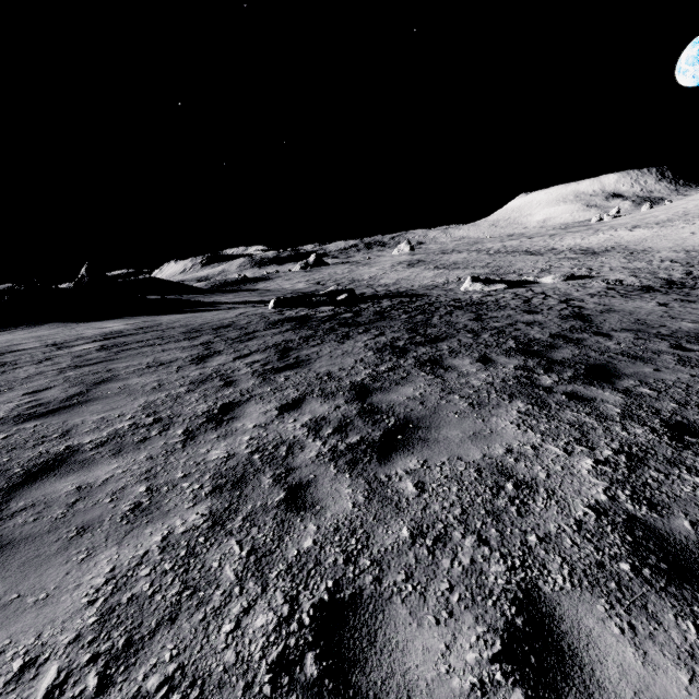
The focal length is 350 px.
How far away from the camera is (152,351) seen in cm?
1070

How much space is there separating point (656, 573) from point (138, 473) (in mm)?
4454

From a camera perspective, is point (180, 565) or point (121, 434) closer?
point (180, 565)

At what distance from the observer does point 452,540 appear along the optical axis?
2.53 m

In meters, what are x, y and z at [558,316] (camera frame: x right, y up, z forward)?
(7.49, 1.19, 12.52)

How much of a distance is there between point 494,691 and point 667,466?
2.69 metres

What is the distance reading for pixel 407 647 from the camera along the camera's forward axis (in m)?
1.83

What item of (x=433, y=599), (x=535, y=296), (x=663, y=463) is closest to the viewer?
(x=433, y=599)

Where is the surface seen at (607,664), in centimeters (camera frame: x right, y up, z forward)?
(124, -151, 168)

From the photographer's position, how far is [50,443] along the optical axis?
4.66 m

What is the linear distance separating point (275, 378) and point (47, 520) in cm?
410

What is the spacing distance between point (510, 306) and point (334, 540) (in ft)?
52.9

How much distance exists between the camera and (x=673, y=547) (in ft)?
7.48

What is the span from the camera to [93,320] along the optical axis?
829 inches

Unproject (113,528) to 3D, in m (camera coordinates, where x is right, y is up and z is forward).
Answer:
(-1.99, -1.50, 2.94)

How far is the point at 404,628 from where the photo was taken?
193 centimetres

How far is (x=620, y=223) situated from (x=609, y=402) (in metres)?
92.2

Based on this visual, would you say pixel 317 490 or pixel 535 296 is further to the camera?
pixel 535 296

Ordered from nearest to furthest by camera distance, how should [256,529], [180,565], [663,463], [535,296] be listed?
[180,565], [256,529], [663,463], [535,296]

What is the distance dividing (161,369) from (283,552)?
23.1 ft

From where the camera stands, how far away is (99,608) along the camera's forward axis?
2195 mm

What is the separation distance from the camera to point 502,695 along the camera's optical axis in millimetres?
1600

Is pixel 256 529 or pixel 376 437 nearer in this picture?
pixel 256 529
